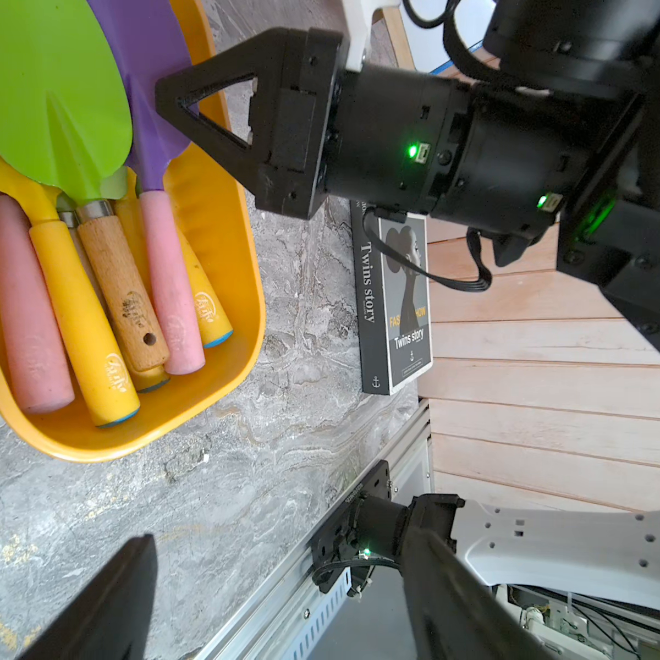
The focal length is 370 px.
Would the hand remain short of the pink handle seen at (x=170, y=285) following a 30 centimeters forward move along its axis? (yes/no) No.
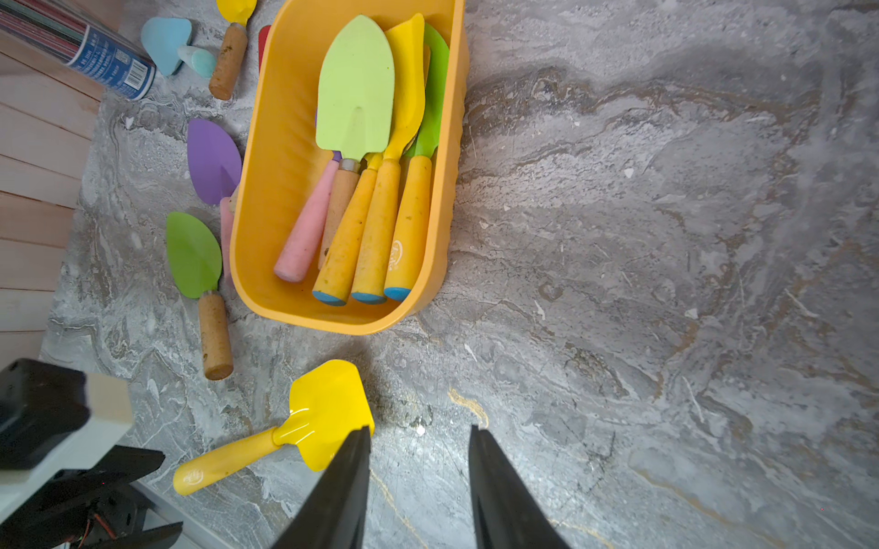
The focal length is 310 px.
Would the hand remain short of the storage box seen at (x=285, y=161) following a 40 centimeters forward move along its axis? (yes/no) No.
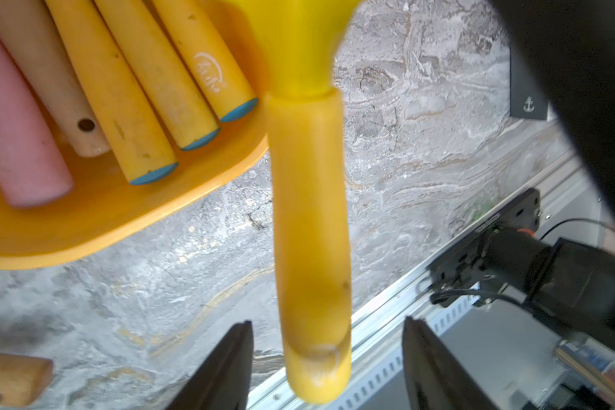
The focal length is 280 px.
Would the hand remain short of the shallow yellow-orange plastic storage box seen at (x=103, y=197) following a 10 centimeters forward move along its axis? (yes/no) No.
